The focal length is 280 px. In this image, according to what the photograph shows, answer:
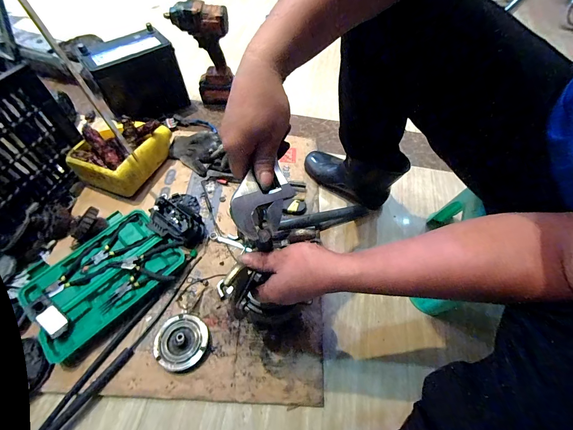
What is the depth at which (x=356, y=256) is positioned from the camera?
305 mm

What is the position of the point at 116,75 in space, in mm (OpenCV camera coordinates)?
(-479, -393, 782)

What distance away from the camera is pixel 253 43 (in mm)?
263

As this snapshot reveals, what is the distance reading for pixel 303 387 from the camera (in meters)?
0.520

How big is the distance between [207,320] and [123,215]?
340 mm

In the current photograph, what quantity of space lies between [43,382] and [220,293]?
358 millimetres

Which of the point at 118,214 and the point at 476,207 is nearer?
the point at 476,207

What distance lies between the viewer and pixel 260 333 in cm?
57.8

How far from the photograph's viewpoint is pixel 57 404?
0.517 metres

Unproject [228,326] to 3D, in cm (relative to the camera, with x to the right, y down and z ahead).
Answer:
(-12.2, 23.5, 58.6)

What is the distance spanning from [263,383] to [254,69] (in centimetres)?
53.3

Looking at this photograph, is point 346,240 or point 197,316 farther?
point 346,240

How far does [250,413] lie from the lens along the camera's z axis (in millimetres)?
516

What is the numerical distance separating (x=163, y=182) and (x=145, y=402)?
0.516m

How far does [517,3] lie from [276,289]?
1.387 m

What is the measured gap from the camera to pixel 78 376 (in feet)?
1.741

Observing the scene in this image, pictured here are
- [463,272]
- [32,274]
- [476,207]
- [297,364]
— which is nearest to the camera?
[463,272]

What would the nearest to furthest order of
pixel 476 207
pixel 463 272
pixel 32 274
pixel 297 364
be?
pixel 463 272
pixel 476 207
pixel 297 364
pixel 32 274

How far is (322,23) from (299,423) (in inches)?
24.40

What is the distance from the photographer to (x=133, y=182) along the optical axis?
0.687 meters

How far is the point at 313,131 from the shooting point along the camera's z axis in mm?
907

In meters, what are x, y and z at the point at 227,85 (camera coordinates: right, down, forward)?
(-0.191, -0.422, 0.906)

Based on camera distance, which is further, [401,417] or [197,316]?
[197,316]
